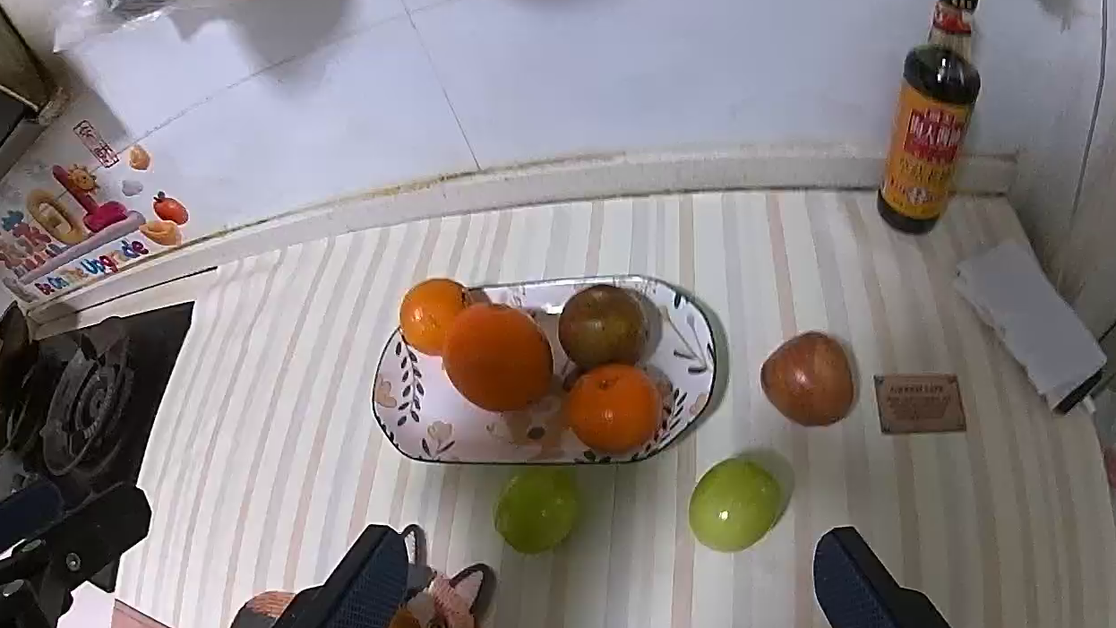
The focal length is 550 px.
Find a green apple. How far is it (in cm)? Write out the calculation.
Pixel: (535, 513)
Edges: (536, 467), (536, 553)
Size in the image = 553 - 467 = 86 px
Physical size ≈ 5.6 cm
Distance = focal length · physical size / size in the image = 550 · 5.6 / 86 = 35.8 cm
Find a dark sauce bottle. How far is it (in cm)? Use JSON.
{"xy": [938, 76], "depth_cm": 30.3}
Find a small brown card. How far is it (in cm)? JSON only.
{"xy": [914, 404], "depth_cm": 36.9}
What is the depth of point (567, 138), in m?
0.469
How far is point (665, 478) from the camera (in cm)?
38.0
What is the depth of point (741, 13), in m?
0.342
